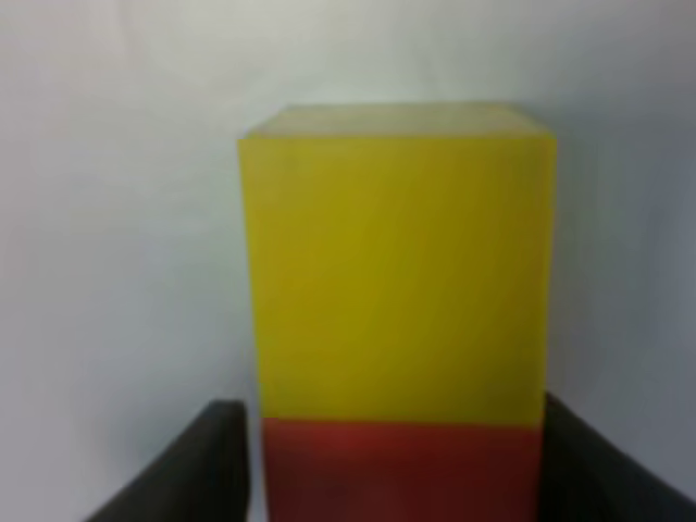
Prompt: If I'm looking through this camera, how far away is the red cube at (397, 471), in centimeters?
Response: 10.3

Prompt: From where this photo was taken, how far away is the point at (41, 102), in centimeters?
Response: 12.0

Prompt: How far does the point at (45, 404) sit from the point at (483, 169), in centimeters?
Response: 10.3

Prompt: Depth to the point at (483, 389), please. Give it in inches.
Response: 3.8

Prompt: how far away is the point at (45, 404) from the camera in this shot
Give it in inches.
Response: 5.4

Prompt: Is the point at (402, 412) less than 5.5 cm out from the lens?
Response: No

